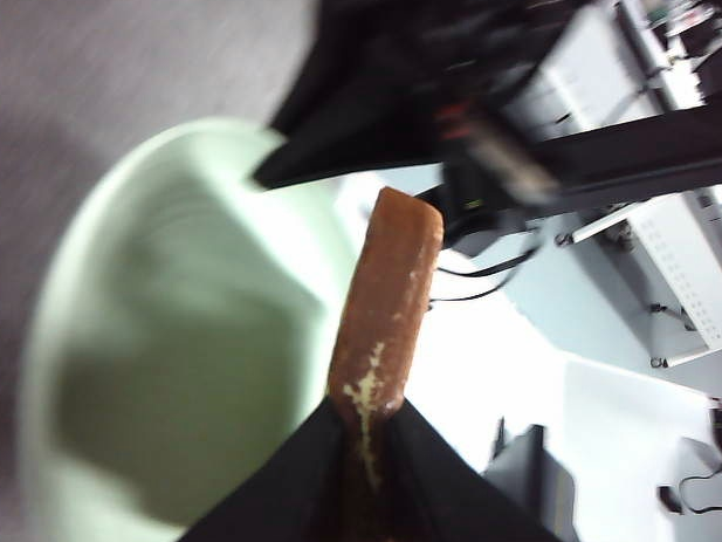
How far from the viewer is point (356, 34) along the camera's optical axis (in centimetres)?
20.5

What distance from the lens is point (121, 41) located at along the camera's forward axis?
37.6cm

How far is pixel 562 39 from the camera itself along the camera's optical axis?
0.197 metres

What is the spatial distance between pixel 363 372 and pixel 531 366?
635 mm

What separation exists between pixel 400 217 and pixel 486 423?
20.44 inches

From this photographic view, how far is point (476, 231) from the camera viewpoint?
45.0cm

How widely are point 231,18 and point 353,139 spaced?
1.038 ft

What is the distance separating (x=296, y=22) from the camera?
20.76 inches

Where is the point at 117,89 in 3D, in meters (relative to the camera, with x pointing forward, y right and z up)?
(0.364, -0.165, 0.123)

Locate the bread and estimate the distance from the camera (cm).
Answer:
(386,307), 10.1 cm

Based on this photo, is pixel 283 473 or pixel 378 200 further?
pixel 378 200

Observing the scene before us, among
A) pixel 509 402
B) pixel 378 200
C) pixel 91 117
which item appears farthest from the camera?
pixel 509 402

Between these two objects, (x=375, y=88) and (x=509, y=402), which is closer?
(x=375, y=88)

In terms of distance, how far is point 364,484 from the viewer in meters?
0.099

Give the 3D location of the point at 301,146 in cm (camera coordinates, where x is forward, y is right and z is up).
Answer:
(21.9, -2.5, 5.1)

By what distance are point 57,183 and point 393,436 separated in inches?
11.79

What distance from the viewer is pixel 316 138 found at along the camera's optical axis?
217 mm

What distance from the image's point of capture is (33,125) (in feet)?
1.039
